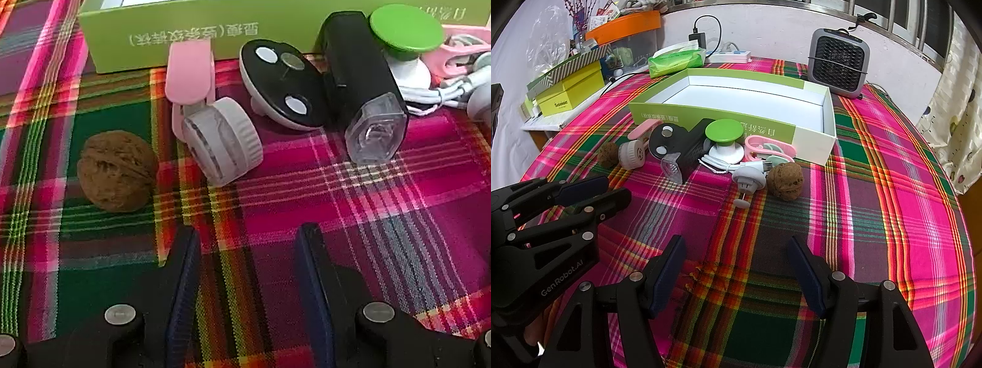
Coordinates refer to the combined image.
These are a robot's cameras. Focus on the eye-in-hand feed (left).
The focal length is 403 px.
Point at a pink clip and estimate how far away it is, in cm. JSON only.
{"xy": [189, 75], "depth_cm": 15.2}
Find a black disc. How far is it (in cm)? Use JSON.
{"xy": [284, 85], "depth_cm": 15.1}
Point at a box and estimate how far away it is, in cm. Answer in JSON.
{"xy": [298, 17], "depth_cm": 17.4}
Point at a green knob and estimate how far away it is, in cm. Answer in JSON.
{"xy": [406, 29], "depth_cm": 15.6}
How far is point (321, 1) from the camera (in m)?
0.169
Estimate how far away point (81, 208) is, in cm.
14.1
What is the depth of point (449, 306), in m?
0.108
